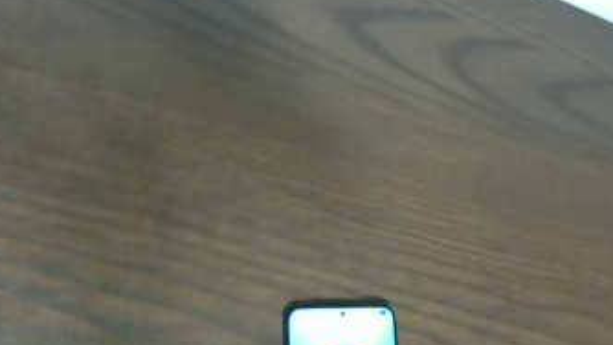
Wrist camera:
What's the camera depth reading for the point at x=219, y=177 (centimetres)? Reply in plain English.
The z-distance from the camera to the point at x=219, y=177 is 38.3 centimetres.
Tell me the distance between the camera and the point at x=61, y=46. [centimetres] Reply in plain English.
Measured from the camera, the point at x=61, y=46 is 37.5 centimetres away.
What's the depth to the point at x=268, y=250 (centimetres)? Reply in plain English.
The camera sees the point at x=268, y=250 at a depth of 37.9 centimetres.
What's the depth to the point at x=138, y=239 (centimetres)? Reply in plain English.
From the lens, the point at x=138, y=239 is about 35.5 centimetres away.
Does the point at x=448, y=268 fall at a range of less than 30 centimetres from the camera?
no
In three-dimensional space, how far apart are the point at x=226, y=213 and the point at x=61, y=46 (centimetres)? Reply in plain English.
The straight-line distance between the point at x=226, y=213 and the point at x=61, y=46 is 13.7 centimetres.
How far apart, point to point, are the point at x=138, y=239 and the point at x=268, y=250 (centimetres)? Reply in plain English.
Going straight from the point at x=138, y=239 to the point at x=268, y=250 covers 7.7 centimetres.
